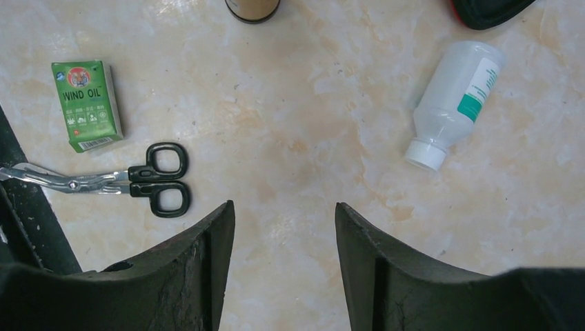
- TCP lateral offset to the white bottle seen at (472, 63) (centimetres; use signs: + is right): +13.8
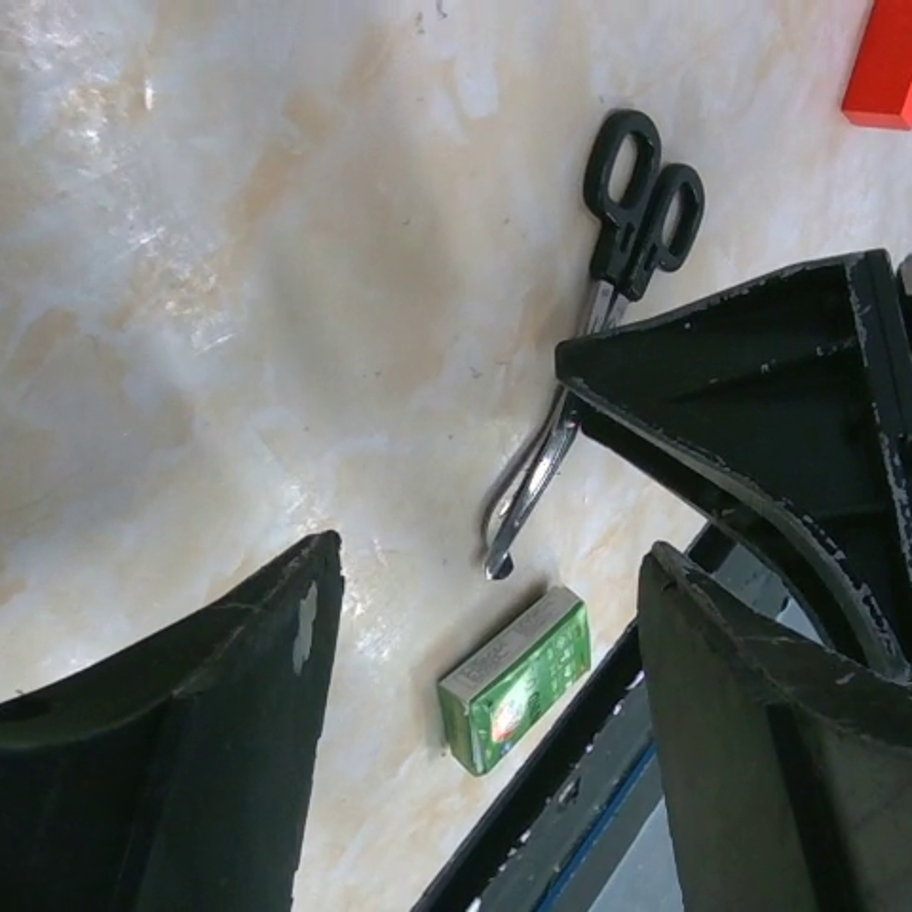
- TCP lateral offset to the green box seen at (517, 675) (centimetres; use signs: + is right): +1.1
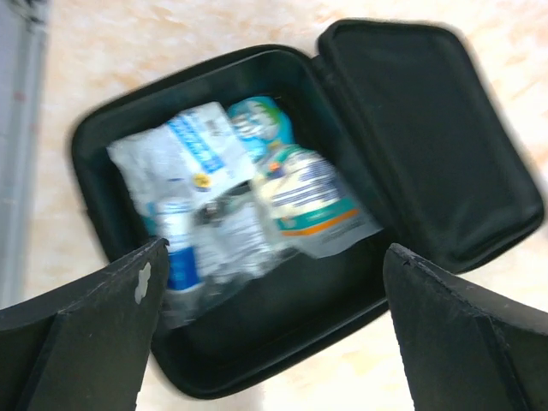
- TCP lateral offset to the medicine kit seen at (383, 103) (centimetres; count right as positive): +9.9
